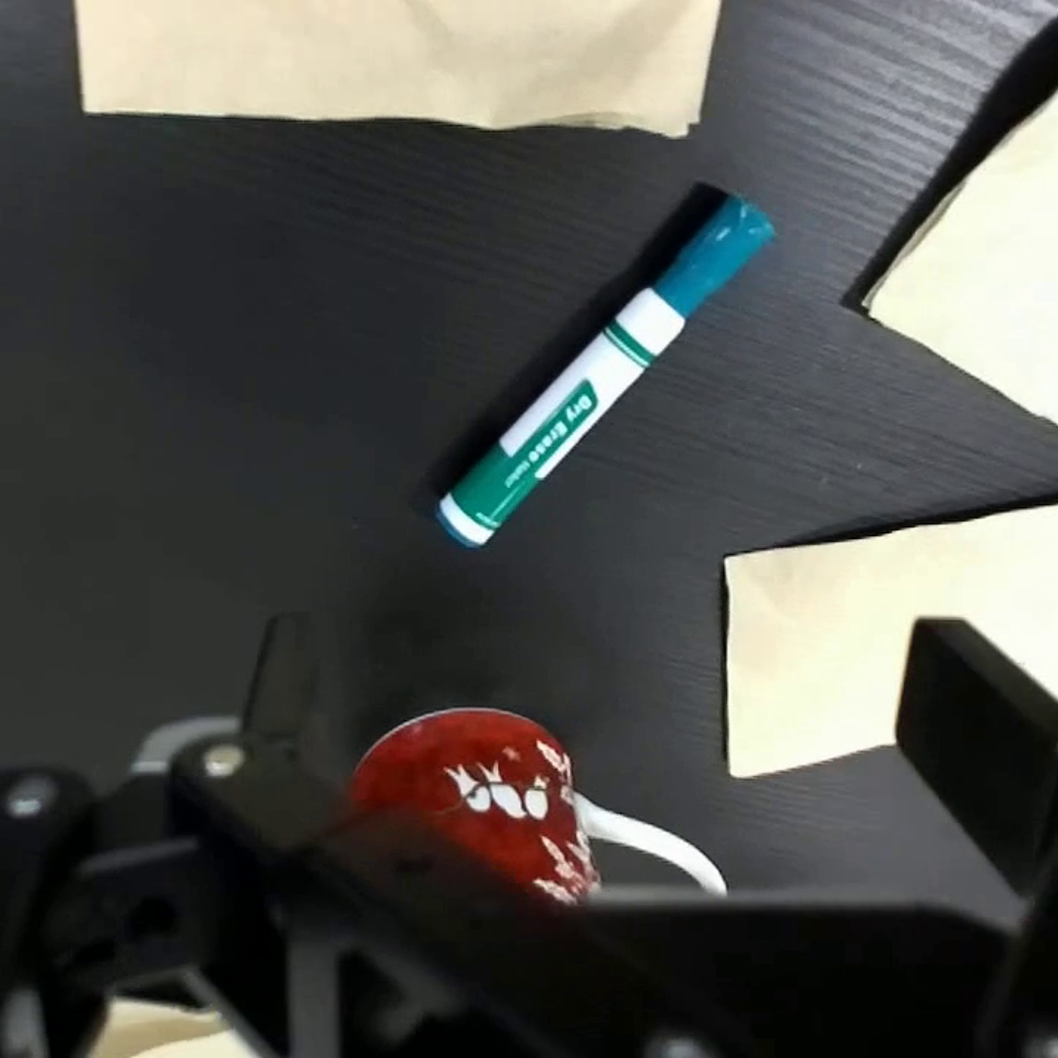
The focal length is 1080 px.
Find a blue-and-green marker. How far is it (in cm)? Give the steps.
Location: (594, 382)
Opposite edges: (449, 534), (754, 207)
Apparent size = √((754 − 449)² + (534 − 207)²) = 447 px
Physical size ≈ 13.2 cm
Distance = focal length × physical size ÷ apparent size = 1080 × 13.2 ÷ 447 = 31.9 cm
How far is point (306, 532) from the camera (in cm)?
36.8
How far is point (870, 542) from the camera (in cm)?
38.6
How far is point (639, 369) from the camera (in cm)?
32.8
